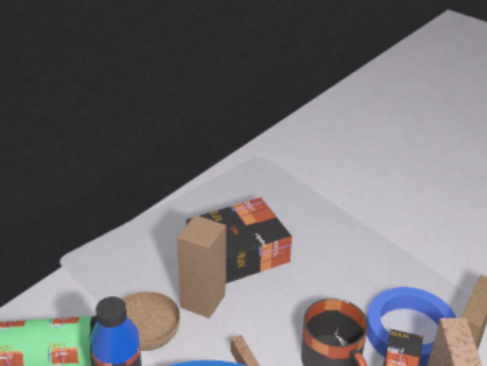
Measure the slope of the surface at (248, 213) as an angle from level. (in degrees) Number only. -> 0
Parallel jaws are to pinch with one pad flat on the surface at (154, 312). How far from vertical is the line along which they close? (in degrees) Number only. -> 1
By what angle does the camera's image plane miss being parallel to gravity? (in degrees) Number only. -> 38
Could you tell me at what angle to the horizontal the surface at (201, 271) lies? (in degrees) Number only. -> 90
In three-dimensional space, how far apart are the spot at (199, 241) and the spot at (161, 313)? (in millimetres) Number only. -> 125
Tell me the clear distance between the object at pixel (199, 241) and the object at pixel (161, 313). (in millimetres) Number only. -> 10
